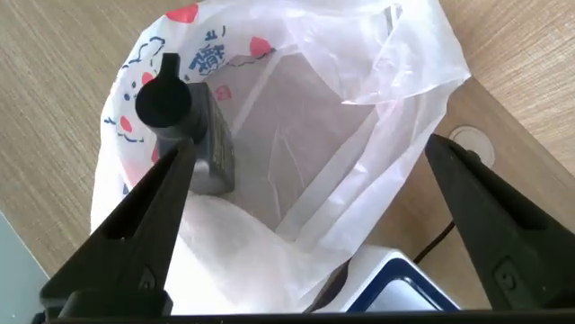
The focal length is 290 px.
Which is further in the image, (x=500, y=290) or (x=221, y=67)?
(x=221, y=67)

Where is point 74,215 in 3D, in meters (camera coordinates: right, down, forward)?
(-0.175, 0.044, 0.238)

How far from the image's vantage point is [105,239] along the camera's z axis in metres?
0.07

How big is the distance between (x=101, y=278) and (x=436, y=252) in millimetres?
275

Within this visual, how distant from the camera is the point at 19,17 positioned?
10.46 inches

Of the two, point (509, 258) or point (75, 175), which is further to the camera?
point (75, 175)

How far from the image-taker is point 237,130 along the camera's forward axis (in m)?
0.29

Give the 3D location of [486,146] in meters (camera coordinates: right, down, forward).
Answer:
(0.203, -0.016, 0.297)

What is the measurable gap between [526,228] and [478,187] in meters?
0.02

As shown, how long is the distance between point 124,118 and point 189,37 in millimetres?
89

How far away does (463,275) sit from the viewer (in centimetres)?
26.2

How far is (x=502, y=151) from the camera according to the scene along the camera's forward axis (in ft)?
0.97

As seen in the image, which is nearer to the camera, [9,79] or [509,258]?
[509,258]

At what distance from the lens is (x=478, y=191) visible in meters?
0.09

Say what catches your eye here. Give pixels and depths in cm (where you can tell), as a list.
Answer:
- black cap (191, 126)
- white printed shopping bag (360, 117): 30.5 cm

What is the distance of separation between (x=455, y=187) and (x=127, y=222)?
0.346 ft

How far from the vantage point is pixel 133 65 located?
210 millimetres

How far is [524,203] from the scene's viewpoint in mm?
82
